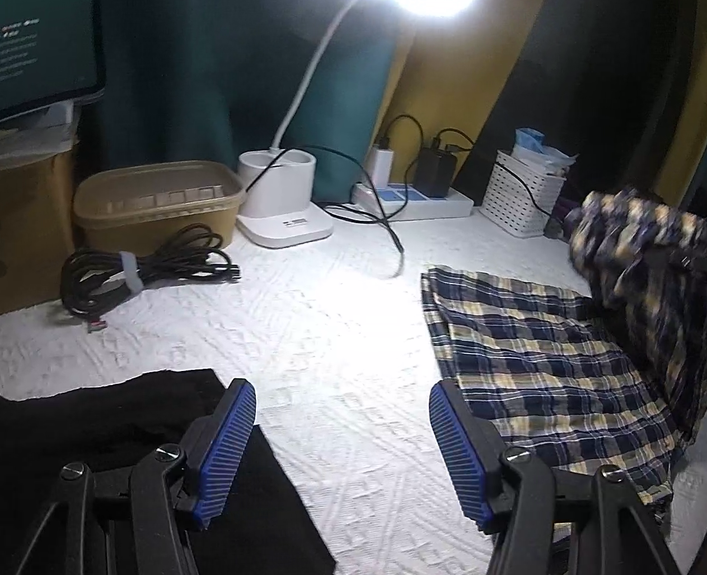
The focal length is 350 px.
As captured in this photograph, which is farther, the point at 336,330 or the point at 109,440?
the point at 336,330

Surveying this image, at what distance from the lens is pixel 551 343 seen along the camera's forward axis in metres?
0.275

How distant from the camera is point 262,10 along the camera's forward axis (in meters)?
0.235

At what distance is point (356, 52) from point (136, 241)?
0.259 m

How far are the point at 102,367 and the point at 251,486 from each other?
0.127 m

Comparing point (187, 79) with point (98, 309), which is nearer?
point (98, 309)

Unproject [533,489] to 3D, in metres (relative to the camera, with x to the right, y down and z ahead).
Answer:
(0.041, 0.045, 0.060)

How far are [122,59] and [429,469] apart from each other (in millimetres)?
425

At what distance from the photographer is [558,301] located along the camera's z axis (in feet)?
1.070

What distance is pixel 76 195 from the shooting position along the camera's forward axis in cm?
22.3

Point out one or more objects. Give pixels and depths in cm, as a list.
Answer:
- white worktop [323, 321]: 26.4 cm
- black garment [66, 433]: 12.3 cm

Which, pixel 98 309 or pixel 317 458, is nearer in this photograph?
pixel 317 458

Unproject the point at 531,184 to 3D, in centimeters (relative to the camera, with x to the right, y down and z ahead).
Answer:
(27.0, -15.8, 45.6)

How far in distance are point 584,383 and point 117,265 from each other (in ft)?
1.289

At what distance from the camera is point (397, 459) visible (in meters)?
0.183

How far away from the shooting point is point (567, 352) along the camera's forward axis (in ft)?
0.885

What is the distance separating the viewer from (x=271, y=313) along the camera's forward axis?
25.8cm

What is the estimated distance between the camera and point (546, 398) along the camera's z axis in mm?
226
